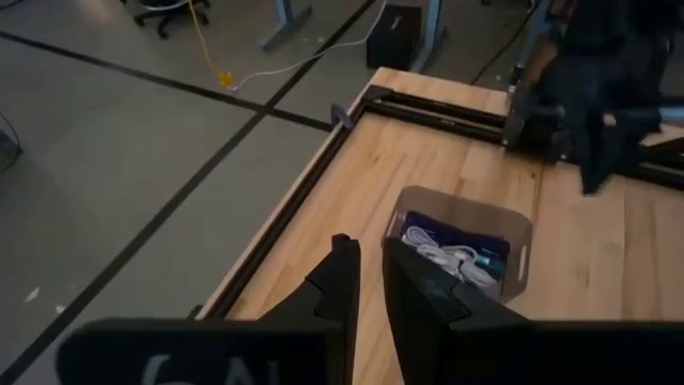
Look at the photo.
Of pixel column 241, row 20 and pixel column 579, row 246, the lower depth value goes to pixel column 579, row 246.
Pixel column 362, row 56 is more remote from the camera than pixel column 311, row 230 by 2.10m.
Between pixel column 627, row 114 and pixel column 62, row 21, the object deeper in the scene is pixel column 62, row 21.
